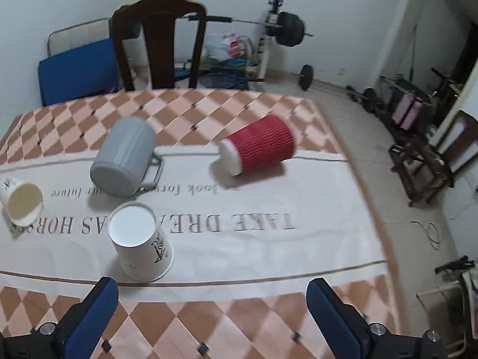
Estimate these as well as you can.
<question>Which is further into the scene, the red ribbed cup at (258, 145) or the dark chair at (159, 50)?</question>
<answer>The dark chair</answer>
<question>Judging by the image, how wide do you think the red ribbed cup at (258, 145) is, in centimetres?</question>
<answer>~7 cm</answer>
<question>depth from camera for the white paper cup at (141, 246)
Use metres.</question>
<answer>~0.22 m</answer>
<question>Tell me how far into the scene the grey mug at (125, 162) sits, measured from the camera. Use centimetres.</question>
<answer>~29 cm</answer>
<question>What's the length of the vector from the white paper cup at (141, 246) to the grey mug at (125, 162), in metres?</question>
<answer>~0.13 m</answer>
